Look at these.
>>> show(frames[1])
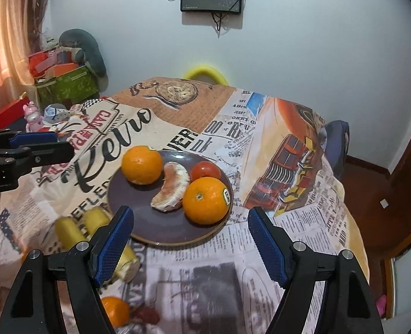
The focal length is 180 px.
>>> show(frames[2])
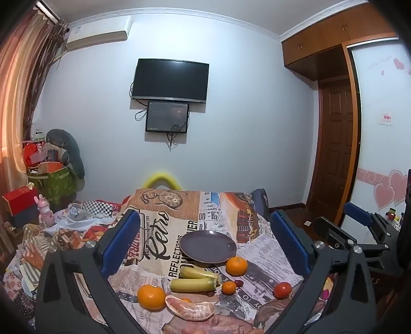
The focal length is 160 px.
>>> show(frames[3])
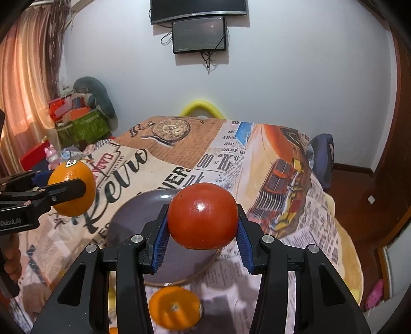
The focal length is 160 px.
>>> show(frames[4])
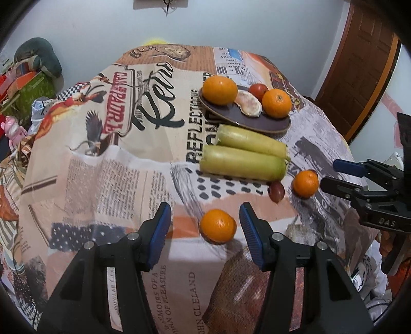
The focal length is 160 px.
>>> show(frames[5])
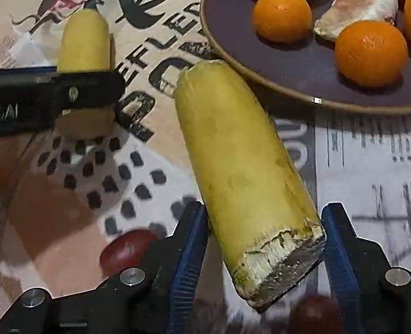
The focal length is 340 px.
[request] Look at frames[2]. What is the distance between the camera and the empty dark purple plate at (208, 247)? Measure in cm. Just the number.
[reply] 50.0
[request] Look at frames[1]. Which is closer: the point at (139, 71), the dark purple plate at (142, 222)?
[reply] dark purple plate at (142, 222)
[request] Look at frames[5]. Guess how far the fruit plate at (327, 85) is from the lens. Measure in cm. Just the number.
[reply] 16.0
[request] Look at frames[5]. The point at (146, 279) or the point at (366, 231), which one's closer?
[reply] point at (146, 279)
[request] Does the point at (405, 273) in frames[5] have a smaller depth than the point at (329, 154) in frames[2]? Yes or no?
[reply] yes
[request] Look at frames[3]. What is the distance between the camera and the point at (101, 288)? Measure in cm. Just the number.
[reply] 4.7
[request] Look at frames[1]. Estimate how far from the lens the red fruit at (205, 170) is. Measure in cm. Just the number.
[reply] 27.5
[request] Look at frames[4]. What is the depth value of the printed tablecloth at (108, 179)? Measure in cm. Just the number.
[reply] 14.9
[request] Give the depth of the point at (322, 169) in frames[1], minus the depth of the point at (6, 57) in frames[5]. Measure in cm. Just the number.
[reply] 13.7
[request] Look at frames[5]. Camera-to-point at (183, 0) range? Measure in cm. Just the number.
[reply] 24.0
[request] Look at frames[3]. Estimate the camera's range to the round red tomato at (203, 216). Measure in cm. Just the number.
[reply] 9.0
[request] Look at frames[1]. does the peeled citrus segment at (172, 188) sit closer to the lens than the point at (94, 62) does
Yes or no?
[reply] yes
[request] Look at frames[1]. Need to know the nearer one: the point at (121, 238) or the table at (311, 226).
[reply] point at (121, 238)
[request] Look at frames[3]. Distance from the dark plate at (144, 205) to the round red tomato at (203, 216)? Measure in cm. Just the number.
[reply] 22.9
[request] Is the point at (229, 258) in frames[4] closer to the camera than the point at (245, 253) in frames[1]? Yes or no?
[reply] yes
